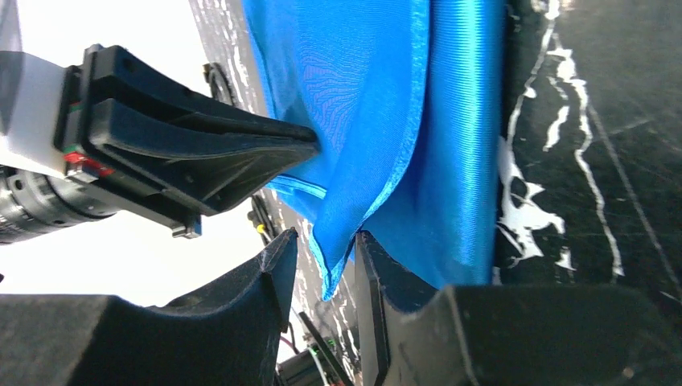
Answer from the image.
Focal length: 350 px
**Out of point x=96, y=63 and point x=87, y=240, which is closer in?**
Pretty sure it's point x=96, y=63.

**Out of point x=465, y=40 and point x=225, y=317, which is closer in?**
Pretty sure it's point x=225, y=317.

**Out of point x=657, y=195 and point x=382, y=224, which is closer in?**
Pretty sure it's point x=657, y=195.

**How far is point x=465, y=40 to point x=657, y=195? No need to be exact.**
roughly 6 cm

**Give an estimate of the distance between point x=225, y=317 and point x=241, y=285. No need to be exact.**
About 2 cm apart.

